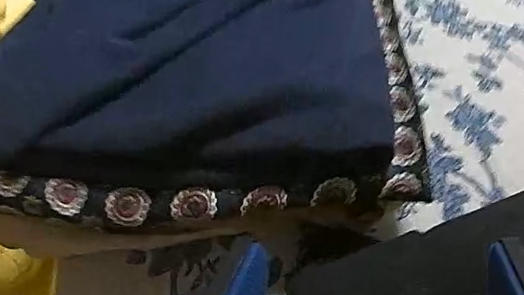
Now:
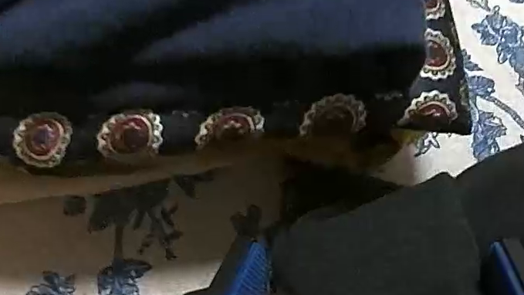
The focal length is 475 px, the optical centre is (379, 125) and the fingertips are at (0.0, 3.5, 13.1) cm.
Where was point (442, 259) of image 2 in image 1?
[414, 292]
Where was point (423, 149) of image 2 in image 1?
[403, 214]
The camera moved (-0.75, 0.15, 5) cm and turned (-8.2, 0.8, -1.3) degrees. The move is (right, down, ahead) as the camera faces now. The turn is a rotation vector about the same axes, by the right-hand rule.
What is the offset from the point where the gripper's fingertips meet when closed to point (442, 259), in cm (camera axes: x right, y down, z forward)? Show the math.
Match in image 1: (414, 292)
Lens distortion: too large to triangulate
Estimated depth: about 11.8 cm
Right of the camera = (x - centre x) * depth / focal length = (442 - 379) * 11.8 / 475 = 1.6 cm
Down from the camera = (y - centre y) * depth / focal length = (259 - 125) * 11.8 / 475 = 3.3 cm
Offset = (right, down, depth) - fingertips = (1.6, 3.3, 11.8) - (0.0, 3.5, 13.1) = (1.6, -0.2, -1.3) cm
Between the fingers? yes
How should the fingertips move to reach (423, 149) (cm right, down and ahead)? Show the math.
Match in image 1: (403, 214)
Lens distortion: small
Corrected for the turn = (403, 214) rotated by (8.2, -0.8, 1.3) degrees = (395, 145)
Disparity in x = 395 - 423 = -28 px
Pixels from centre = 395 - 379 = 16 px
Depth = (focal length * move right - pixels from centre * move ahead) / disparity = (475 * (-0.75) - 16 * 5) / (-28) = (-356.25 - 80) / (-28) = -436.25 / (-28) = 15.6 cm
Right of the camera = (x - centre x) * depth / focal length = (423 - 379) * 15.6 / 475 = 1.4 cm
Down from the camera = (y - centre y) * depth / focal length = (149 - 125) * 15.6 / 475 = 0.8 cm
Offset = (right, down, depth) - fingertips = (1.4, 0.8, 15.6) - (0.0, 3.5, 13.1) = (1.4, -2.7, 2.5) cm
Between the fingers? no
